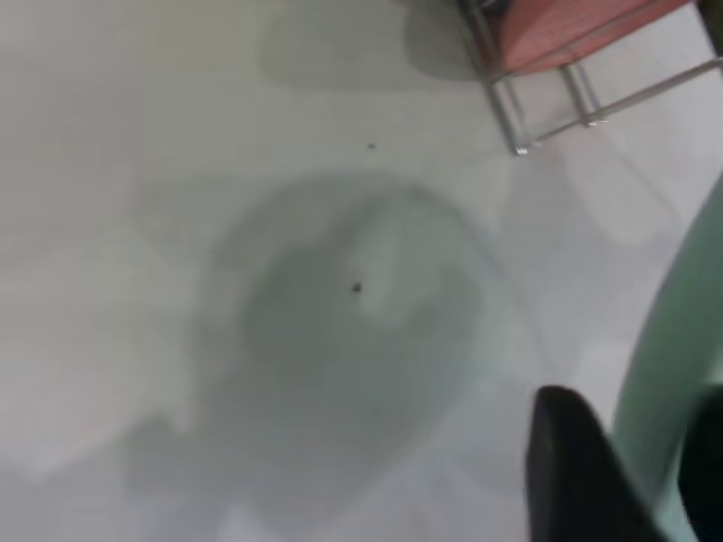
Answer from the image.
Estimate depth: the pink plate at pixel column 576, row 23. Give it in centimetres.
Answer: about 28.8 cm
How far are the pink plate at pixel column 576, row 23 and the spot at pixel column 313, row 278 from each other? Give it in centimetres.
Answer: about 15.4 cm
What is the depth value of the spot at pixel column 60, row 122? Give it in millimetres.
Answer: about 202 mm
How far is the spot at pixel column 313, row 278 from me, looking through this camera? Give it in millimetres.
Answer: about 252 mm
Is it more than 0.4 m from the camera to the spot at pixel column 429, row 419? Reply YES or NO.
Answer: NO
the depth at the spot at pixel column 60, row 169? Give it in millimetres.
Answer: about 199 mm
